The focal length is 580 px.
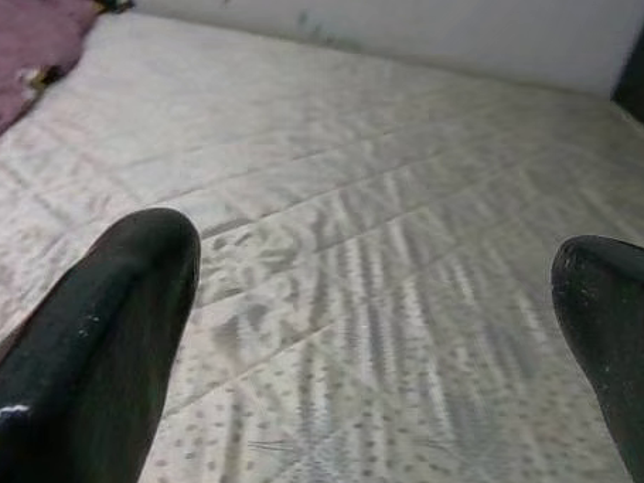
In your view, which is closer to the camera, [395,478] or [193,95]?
[395,478]

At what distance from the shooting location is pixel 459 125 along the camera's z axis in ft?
3.728

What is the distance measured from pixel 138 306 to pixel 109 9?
136.0 cm

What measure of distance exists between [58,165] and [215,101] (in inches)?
12.79

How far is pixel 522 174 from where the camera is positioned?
100.1 centimetres

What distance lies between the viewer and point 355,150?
94.9 cm

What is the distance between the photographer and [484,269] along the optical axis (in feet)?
2.438

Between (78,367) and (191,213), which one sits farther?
(191,213)

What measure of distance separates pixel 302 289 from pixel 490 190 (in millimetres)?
434

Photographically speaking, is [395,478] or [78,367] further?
[395,478]

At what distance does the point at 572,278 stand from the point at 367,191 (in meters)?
0.756

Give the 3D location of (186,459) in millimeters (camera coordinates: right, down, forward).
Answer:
(-106, 170, 461)

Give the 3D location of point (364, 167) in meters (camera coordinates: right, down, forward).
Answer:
(0.067, -0.117, 0.908)

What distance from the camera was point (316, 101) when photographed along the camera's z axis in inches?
42.77

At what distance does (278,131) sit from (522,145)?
1.630 ft

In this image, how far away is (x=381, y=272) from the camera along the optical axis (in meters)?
0.698

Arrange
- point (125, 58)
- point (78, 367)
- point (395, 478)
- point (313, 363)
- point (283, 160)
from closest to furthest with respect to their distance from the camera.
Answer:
point (78, 367) < point (395, 478) < point (313, 363) < point (283, 160) < point (125, 58)

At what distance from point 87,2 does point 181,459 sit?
1.049m

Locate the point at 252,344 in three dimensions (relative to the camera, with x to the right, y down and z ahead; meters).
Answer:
(-0.067, 0.100, 0.567)

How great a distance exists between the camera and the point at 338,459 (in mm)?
484

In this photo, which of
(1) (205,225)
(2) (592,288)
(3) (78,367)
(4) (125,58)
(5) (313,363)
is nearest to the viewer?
(3) (78,367)

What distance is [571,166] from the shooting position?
3.545 ft

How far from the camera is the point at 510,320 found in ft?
2.200
